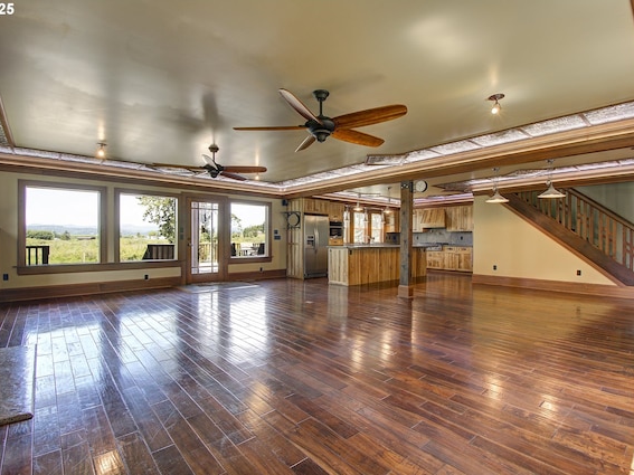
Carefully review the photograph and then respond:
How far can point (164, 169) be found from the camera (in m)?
6.82

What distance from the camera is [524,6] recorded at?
2000mm

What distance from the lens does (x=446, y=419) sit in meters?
2.07

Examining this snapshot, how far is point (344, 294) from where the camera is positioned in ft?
21.5

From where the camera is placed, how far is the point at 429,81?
296 centimetres

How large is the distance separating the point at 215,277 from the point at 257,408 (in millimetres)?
6560

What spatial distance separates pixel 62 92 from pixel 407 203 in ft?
17.9

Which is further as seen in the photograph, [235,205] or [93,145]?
[235,205]

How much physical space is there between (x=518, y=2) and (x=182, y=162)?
5.84 m

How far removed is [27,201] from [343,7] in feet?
22.6

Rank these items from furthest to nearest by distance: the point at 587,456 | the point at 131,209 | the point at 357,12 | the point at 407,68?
the point at 131,209 > the point at 407,68 > the point at 357,12 > the point at 587,456

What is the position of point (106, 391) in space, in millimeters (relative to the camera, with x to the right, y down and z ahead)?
(-1602, 1176, 2465)

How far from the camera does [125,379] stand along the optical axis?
2.68 meters

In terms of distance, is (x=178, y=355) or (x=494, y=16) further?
(x=178, y=355)

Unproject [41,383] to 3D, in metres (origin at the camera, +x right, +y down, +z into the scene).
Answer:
(-2.21, 1.18, 2.61)

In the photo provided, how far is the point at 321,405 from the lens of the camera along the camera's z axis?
2.26 meters

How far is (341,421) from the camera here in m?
2.05

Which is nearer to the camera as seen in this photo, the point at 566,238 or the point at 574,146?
the point at 574,146

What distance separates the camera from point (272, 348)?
3.41 m

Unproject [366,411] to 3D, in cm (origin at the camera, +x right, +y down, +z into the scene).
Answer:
(33, 118, 217)

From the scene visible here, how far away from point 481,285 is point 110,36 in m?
8.45

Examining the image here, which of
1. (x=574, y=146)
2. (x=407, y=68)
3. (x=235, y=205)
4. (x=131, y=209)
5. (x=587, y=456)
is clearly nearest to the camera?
(x=587, y=456)

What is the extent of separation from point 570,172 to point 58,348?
8.80m
